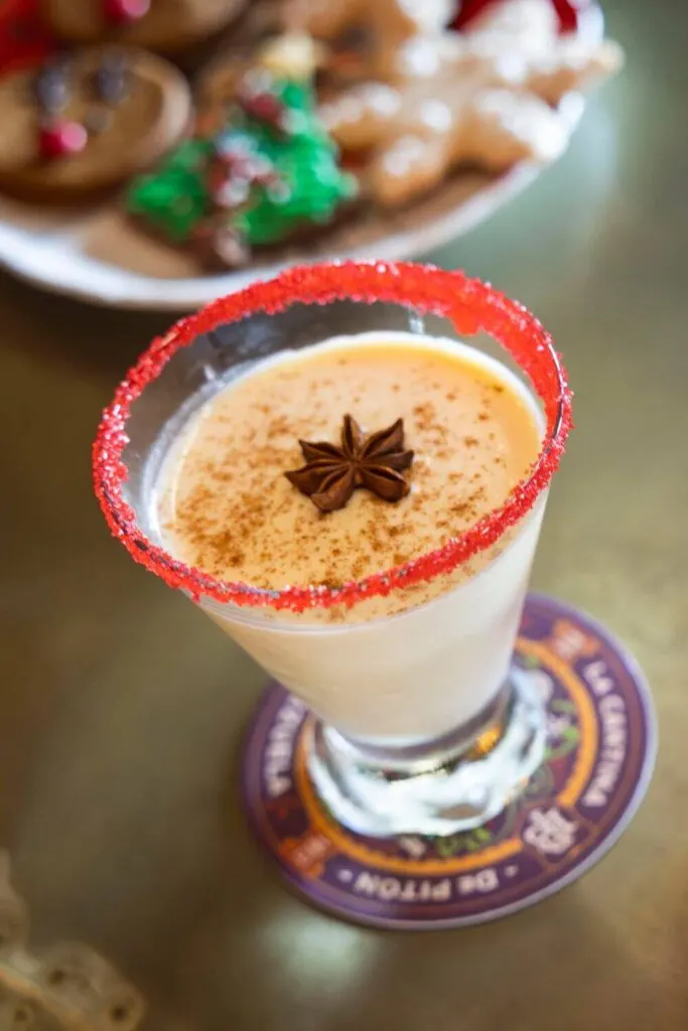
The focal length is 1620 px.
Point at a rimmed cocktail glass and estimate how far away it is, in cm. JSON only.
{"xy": [337, 642], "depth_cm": 32.0}
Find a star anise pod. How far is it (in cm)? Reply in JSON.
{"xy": [354, 466], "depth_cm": 32.8}
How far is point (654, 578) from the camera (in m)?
0.40
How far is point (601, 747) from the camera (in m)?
0.38
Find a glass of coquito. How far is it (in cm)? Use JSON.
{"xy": [358, 519], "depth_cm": 32.8}
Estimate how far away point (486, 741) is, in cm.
39.0
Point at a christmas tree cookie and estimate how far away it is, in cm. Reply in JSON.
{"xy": [247, 175], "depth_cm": 50.9}
